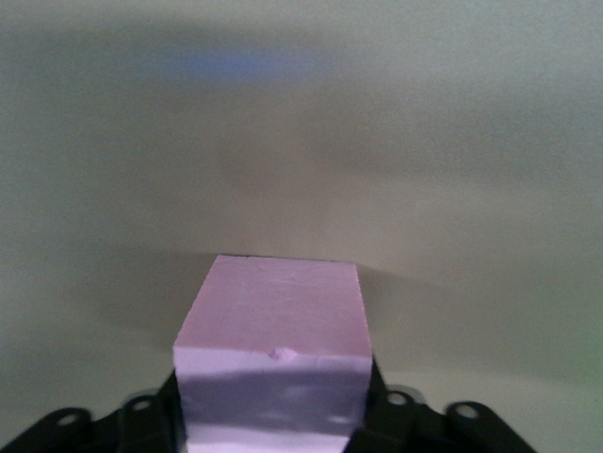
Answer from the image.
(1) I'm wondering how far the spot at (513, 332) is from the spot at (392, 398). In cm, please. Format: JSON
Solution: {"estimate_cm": 9.6}
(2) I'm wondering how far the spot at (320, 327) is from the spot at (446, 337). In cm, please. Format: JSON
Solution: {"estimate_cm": 8.8}
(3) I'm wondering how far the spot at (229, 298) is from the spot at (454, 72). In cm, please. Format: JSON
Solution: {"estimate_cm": 10.9}
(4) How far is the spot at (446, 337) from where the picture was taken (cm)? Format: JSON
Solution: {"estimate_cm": 18.0}
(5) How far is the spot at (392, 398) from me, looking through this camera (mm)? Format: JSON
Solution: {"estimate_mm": 112}
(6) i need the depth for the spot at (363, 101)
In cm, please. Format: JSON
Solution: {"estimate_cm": 12.4}
